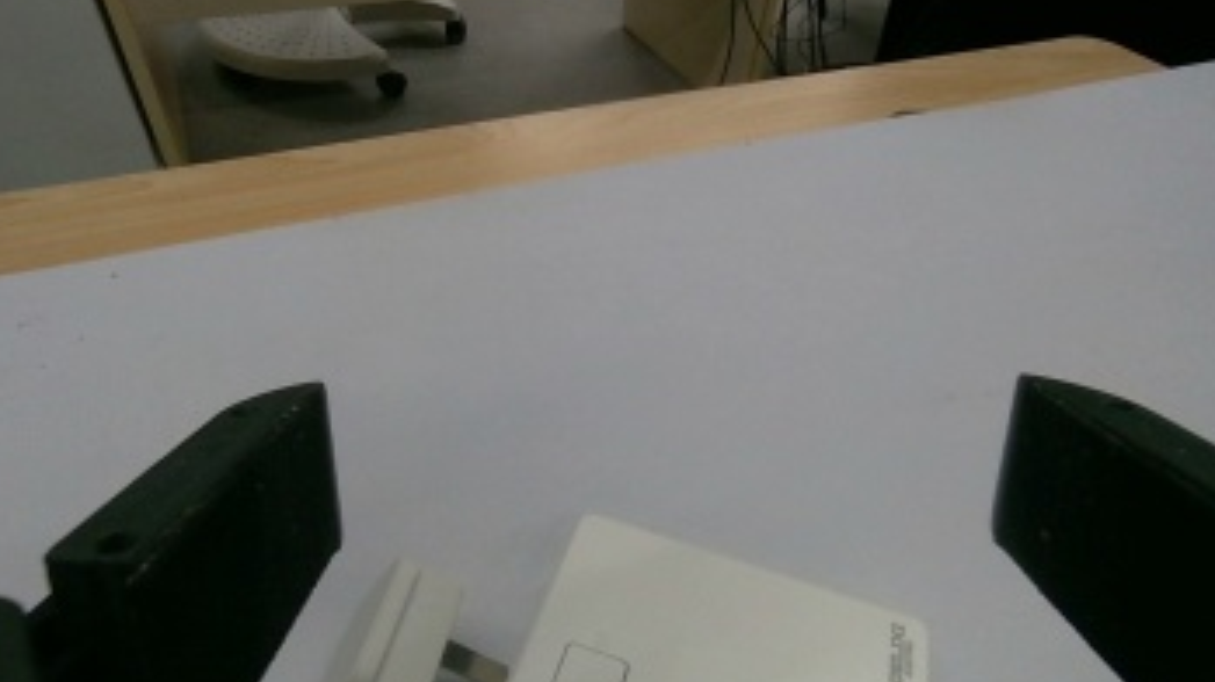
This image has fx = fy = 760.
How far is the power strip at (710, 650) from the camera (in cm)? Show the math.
Physical span ≈ 9.0 cm
Edges: (523, 650), (927, 650)
Span in pixels = 927 - 523 = 404 px
Distance = focal length · physical span / span in pixels = 760 · 9.0 / 404 = 16.9 cm
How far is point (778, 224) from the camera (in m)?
0.327
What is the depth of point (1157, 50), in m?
1.013
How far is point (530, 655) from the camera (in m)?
0.160
